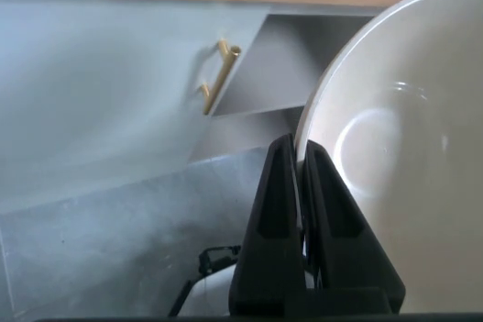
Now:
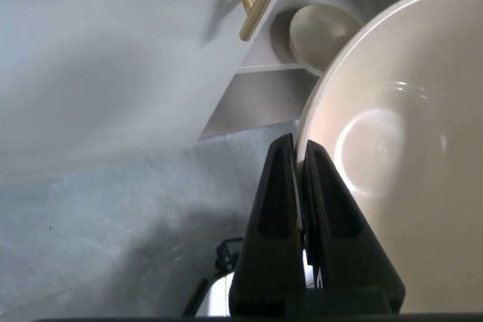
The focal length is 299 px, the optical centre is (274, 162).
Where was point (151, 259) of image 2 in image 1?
[147, 266]
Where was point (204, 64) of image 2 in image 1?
[184, 123]
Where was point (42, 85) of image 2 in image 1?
[70, 146]
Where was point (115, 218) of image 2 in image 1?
[116, 232]
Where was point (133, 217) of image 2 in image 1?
[131, 231]
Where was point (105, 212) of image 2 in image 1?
[108, 227]
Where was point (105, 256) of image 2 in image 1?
[108, 264]
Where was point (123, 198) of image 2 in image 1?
[123, 215]
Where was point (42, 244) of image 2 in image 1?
[56, 255]
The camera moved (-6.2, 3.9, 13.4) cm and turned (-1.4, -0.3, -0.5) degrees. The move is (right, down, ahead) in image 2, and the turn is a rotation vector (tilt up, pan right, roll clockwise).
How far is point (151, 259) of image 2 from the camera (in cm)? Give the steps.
Same point in image 1: (147, 266)
Lens distortion: small
Without the rotation = (147, 266) rotated by (1.4, 0.3, 0.5) degrees = (149, 257)
Shift in x = 149 − 151 = -2 px, too small to triangulate
Depth ≈ 69.7 cm
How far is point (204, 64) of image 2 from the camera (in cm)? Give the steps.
Same point in image 1: (184, 123)
Lens distortion: small
Without the rotation = (184, 123) rotated by (1.4, 0.3, 0.5) degrees = (186, 115)
Shift in y = 115 − 64 = 51 px
Pixels from centre = 115 − 162 = -47 px
Depth = (focal length × move down − pixels from centre × move ahead) ÷ shift = (299 × 3.9 − (-47) × 13.4) ÷ 51 = (1166.1 − (-629.8)) ÷ 51 = 1795.9 ÷ 51 = 35.2 cm
